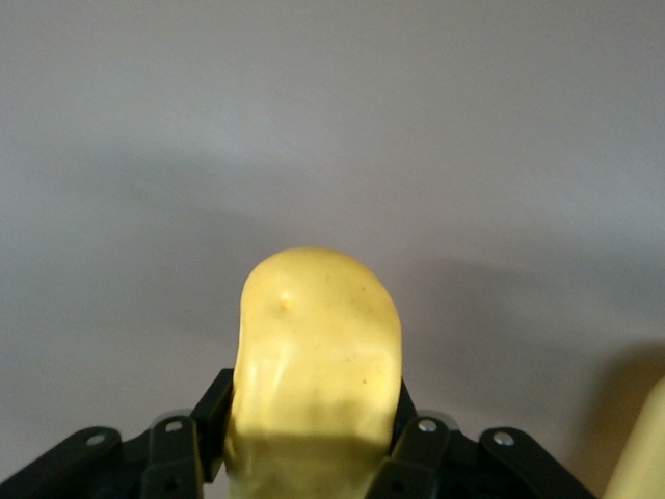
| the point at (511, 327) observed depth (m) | 0.249 |
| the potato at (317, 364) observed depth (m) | 0.121 |
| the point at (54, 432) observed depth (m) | 0.345 |
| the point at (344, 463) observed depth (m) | 0.120 |
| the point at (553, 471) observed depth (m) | 0.094 |
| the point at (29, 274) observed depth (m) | 0.327 |
